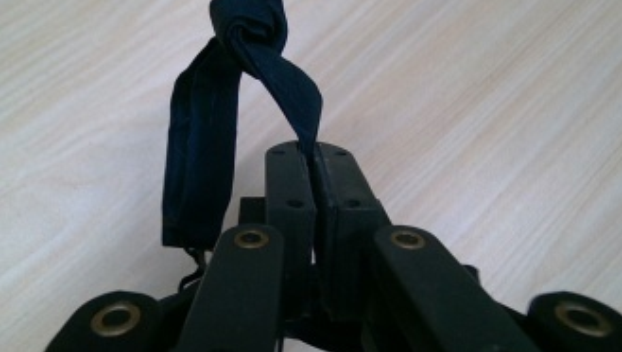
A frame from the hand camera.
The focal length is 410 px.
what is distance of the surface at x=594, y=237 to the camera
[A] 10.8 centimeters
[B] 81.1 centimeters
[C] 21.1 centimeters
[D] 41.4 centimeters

[C] 21.1 centimeters

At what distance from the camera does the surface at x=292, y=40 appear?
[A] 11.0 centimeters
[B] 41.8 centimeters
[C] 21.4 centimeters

[C] 21.4 centimeters

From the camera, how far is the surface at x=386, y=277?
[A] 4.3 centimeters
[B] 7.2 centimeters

[B] 7.2 centimeters

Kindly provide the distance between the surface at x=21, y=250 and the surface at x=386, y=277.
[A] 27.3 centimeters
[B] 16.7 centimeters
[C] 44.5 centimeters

[B] 16.7 centimeters

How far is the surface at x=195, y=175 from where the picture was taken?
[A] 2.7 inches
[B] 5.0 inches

[B] 5.0 inches

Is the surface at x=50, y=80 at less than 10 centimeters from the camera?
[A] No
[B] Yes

[A] No

